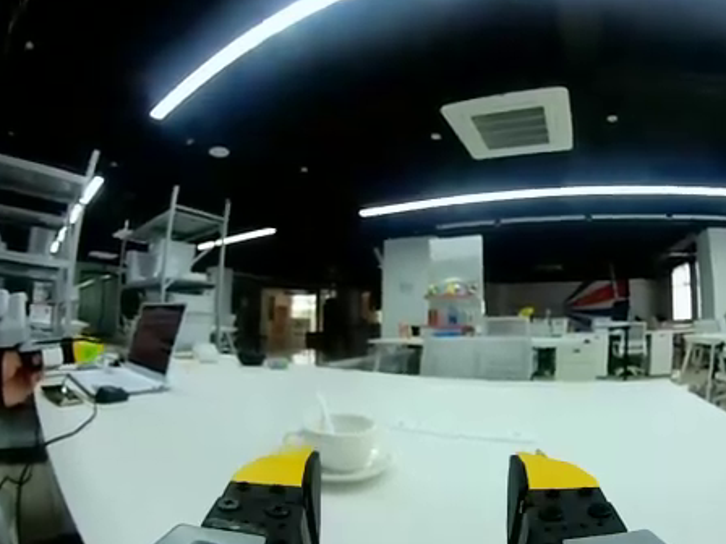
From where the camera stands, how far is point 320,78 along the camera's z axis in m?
2.29

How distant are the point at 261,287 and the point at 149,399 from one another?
538.0 cm

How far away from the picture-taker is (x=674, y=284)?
3.94m

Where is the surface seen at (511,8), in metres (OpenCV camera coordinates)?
(0.787, -1.593, 1.441)

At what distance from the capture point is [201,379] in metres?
1.03

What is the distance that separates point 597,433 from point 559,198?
14.516ft

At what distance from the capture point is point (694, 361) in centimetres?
258.2

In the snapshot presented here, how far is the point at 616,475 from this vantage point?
0.968ft

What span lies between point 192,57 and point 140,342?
199.2 centimetres

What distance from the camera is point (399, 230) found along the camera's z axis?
5.72m

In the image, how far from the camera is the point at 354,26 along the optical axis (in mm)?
1768

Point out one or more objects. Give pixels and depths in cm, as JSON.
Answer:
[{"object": "cup", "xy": [337, 439], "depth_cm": 38.6}, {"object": "laptop", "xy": [146, 345], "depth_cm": 93.5}]

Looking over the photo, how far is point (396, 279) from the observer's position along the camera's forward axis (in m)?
5.91

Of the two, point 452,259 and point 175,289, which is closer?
point 175,289

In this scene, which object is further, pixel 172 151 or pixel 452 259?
pixel 452 259

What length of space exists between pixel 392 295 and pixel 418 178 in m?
2.54

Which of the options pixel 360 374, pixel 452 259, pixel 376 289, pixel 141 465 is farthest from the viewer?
pixel 376 289

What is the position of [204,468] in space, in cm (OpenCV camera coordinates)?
(-23.4, 26.7, 38.8)
